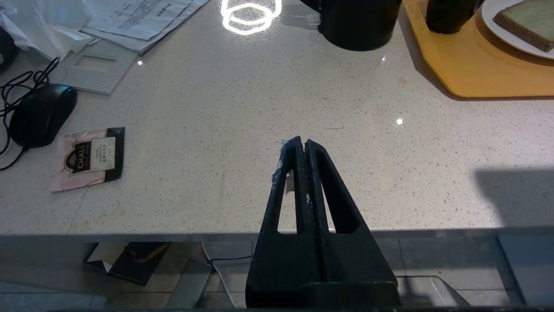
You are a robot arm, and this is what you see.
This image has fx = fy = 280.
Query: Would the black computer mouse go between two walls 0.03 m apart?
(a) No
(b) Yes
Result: a
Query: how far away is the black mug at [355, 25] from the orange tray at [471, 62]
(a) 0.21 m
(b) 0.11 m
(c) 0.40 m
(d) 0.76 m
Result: a
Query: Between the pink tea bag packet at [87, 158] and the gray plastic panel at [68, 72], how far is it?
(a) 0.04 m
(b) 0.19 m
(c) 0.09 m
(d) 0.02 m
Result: b
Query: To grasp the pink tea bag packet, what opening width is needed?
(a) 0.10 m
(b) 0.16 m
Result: a
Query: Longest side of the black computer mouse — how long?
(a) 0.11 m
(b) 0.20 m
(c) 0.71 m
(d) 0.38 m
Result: a
